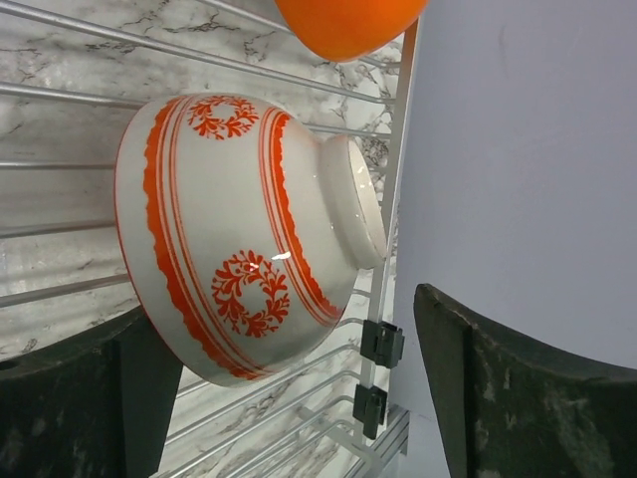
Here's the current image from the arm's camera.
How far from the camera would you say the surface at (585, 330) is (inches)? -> Roughly 15.1 in.
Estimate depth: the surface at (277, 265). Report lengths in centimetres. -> About 10.3 cm.
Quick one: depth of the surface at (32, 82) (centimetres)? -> It's 16.0 cm away.
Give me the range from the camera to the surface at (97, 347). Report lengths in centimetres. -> It's about 8.7 cm away.
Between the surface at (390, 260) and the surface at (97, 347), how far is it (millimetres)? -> roughly 379 mm
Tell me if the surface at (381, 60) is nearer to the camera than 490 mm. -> yes
